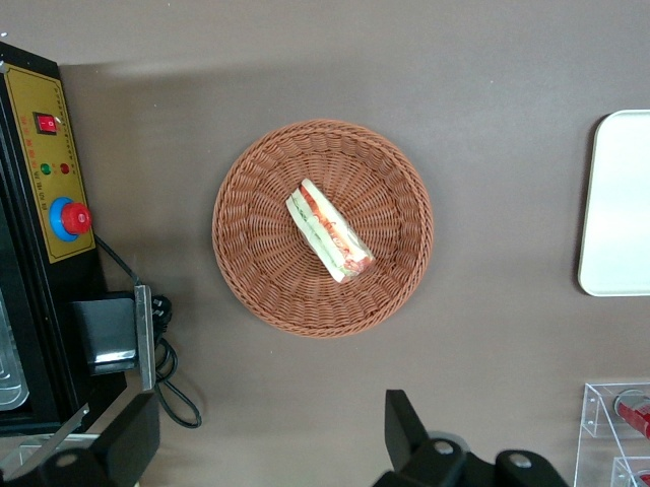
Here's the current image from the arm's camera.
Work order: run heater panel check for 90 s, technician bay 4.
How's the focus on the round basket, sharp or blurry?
Fairly sharp
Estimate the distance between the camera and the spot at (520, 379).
0.625 metres
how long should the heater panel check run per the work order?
90 s
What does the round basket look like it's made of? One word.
Wicker
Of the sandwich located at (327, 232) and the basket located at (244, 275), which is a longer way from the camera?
the basket
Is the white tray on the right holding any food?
No, the visible part of the tray is empty.
